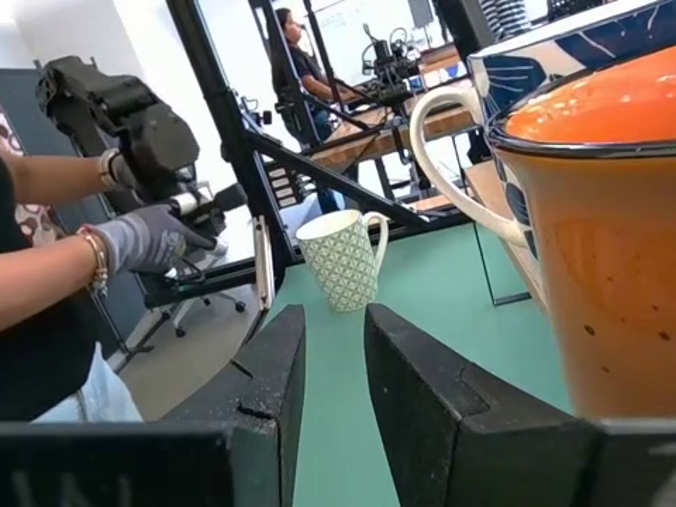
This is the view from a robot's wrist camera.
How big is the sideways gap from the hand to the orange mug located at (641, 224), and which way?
right 4.0 centimeters
